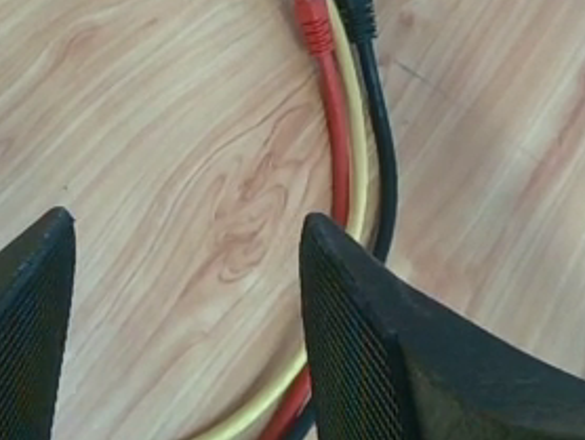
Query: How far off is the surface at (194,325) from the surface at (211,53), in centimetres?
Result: 9.6 cm
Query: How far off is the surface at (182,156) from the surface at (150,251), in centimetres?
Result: 3.5 cm
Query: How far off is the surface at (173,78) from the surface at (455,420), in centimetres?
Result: 22.6 cm
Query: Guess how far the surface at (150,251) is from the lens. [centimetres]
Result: 26.6 cm
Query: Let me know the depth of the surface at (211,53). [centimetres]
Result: 29.2 cm
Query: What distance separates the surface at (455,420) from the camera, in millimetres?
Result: 69 mm
